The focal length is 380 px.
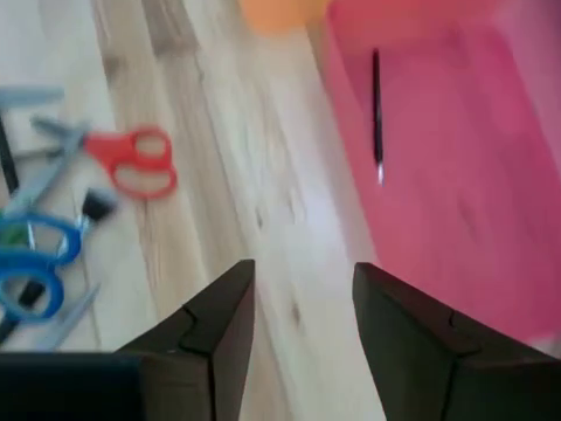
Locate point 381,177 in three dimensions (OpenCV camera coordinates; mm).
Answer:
(82, -27, 312)

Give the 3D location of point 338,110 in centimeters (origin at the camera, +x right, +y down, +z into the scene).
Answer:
(4.8, -8.4, 32.0)

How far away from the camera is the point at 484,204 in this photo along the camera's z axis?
0.313 metres

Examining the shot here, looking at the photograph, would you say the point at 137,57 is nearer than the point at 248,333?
No

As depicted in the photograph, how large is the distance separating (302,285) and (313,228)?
1.79 inches

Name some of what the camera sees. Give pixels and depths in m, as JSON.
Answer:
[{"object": "pink tray", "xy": [504, 235], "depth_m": 0.309}, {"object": "scissors", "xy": [136, 158], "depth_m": 0.297}]

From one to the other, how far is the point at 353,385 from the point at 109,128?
0.277 meters

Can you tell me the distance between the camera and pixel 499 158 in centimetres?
32.0

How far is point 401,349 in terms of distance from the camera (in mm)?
75

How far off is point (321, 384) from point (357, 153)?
18.1 cm

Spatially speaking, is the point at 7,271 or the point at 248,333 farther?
the point at 7,271

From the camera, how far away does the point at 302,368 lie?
0.924 ft

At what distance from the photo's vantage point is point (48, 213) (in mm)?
288

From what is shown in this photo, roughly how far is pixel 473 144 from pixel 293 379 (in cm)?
23.9

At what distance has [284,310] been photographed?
28.8 cm

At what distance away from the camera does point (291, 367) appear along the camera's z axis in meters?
0.281

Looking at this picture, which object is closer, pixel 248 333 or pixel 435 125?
pixel 248 333

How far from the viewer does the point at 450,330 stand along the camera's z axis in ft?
0.215
